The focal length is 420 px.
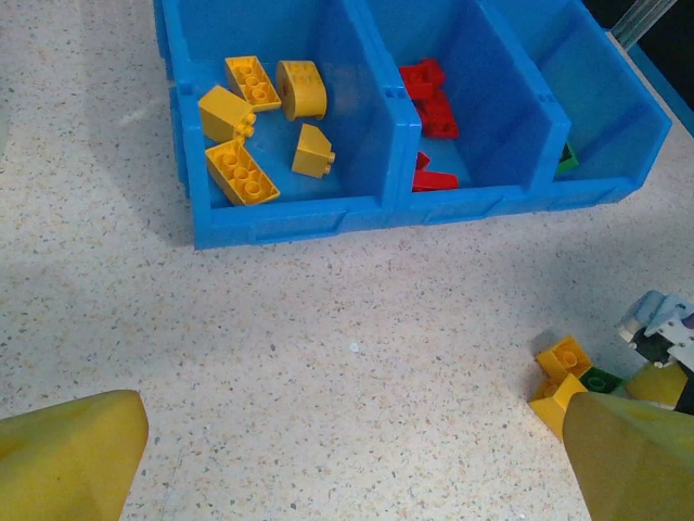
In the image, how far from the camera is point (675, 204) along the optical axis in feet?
1.802

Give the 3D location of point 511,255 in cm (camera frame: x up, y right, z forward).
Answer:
(0.4, 16.5, 42.4)

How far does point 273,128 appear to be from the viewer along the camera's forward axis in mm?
405

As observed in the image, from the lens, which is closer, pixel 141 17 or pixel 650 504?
pixel 650 504

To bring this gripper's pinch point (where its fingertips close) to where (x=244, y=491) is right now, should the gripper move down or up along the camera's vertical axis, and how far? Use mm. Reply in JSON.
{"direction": "down", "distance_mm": 112}

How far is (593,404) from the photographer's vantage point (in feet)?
0.270

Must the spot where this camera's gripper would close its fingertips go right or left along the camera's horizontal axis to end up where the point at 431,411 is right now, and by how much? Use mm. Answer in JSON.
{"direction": "right", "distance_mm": 64}

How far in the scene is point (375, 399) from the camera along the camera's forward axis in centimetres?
31.7

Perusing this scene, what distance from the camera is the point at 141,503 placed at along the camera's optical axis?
0.814 feet

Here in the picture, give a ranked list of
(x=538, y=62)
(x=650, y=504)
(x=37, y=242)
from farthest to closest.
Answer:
(x=538, y=62)
(x=37, y=242)
(x=650, y=504)

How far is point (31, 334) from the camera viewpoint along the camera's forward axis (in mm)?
272

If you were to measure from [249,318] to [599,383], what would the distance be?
0.294m

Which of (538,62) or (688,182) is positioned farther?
(688,182)

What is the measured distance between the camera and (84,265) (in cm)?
30.1

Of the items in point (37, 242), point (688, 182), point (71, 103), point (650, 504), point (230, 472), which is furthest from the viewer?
point (688, 182)

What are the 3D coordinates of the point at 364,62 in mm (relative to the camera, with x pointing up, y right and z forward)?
(156, 14, 332)

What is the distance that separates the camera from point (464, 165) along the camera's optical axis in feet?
1.505

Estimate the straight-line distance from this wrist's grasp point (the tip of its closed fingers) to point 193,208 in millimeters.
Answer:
216

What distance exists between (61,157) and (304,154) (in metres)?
0.195

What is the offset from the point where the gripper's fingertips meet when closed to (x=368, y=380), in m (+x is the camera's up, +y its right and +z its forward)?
(-0.058, 0.015, 0.229)

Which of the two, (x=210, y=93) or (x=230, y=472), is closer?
(x=230, y=472)

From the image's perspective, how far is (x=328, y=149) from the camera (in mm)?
374

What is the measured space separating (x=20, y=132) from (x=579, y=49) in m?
0.569

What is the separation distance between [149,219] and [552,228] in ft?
1.321

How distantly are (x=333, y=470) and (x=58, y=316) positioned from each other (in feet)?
0.699

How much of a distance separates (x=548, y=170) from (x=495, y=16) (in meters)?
0.167

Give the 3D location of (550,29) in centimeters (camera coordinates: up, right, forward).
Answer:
(27.5, 24.3, 49.9)
